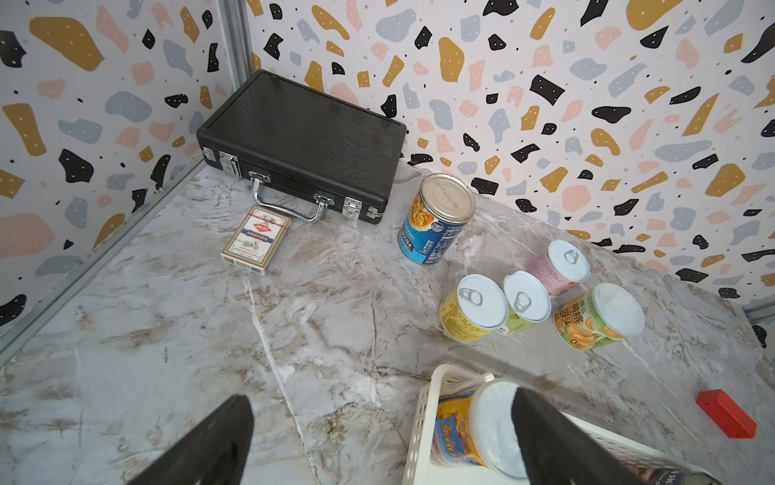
Input: Is the white basket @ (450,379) on the left or right of the gripper as seen in the photo?
Output: right
Input: Which way is the black briefcase from the hand, and how far along each of the hand's axes (mm)? No need to be exact. Write numbers in words.
Output: left: one hundred fifty-two millimetres / up: forty-five millimetres / forward: three hundred ninety-eight millimetres
Input: Is the navy can @ (442,209) left or right of the robot hand?
Output: right
